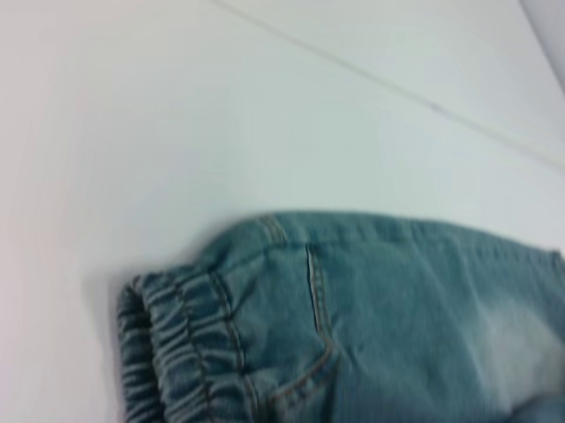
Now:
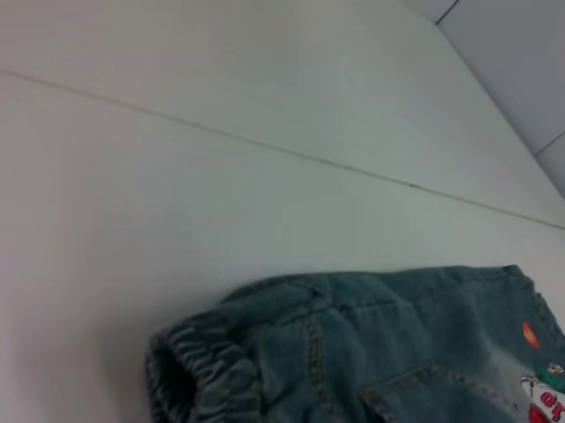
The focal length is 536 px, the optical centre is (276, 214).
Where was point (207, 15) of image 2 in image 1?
out of view
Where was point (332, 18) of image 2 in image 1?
out of view
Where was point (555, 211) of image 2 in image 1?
out of view
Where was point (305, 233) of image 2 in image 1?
[306, 151]
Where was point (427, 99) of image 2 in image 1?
[464, 25]
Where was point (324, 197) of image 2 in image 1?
[334, 114]
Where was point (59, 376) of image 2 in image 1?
out of view
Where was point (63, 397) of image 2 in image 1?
out of view
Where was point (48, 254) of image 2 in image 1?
out of view
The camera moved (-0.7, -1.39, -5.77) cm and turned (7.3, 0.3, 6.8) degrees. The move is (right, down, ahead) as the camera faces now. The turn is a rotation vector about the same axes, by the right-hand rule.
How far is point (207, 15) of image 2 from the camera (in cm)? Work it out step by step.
In image 1: out of view, so can't triangulate
Depth ≈ 56.1 cm
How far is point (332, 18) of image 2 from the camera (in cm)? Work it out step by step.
In image 1: out of view, so can't triangulate
Depth ≈ 80.2 cm
